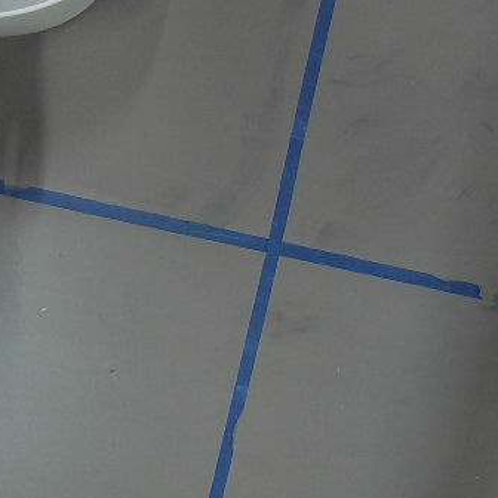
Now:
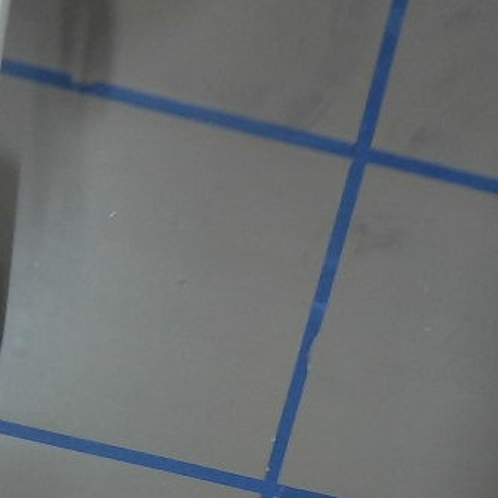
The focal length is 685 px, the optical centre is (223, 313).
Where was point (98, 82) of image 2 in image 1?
[30, 187]
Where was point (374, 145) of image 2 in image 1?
[285, 240]
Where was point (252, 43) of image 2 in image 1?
[171, 152]
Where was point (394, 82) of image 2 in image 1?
[300, 184]
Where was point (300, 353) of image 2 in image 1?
[226, 433]
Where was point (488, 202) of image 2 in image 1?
[390, 288]
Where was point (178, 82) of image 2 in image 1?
[104, 187]
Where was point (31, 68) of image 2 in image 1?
out of view
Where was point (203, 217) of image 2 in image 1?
[131, 309]
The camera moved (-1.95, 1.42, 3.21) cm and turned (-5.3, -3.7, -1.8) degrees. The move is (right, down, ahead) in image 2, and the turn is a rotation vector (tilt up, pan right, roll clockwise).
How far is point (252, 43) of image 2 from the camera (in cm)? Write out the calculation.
Same point in image 1: (171, 152)
Lens distortion: small
Corrected for the turn = (171, 152) rotated by (5.3, 3.7, 1.8) degrees = (221, 83)
Parallax in y = 83 − 43 = 40 px
Pixels from centre = 83 − 313 = -230 px
Depth = (focal length × move down − pixels from centre × move ahead) / parallax = (685 × 1.42 − (-230) × 3.21) / 40 = (972.7 − (-738.3)) / 40 = 1711 / 40 = 42.8 cm
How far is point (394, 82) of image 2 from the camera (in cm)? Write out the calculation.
Same point in image 1: (300, 184)
Lens distortion: small
Corrected for the turn = (300, 184) rotated by (5.3, 3.7, 1.8) degrees = (353, 119)
Parallax in x = 353 − 394 = -41 px
Pixels from centre = 353 − 223 = 130 px
Depth = (focal length × move right − pixels from centre × move ahead) / parallax = (685 × (-1.95) − 130 × 3.21) / (-41) = (-1335.75 − 417.3) / (-41) = -1753.05 / (-41) = 42.8 cm
